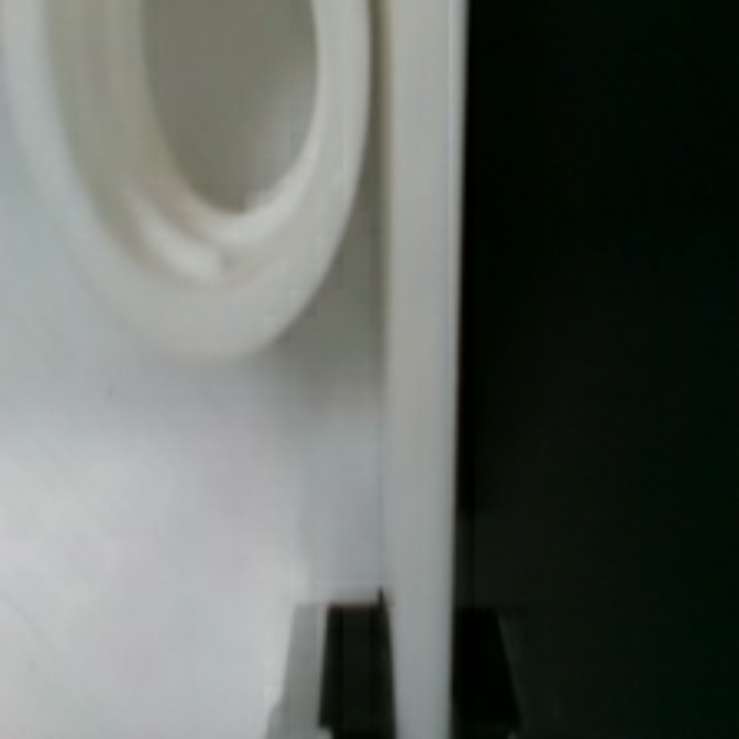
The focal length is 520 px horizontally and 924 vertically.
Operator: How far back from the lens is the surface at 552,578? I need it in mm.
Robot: 107 mm
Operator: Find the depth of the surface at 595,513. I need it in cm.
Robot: 10.5 cm
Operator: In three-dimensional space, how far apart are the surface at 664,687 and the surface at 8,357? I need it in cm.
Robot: 14.1 cm
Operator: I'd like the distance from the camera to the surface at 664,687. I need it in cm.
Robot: 11.4 cm
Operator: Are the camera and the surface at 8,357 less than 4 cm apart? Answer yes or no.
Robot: no
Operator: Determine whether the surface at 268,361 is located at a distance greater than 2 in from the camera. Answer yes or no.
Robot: yes
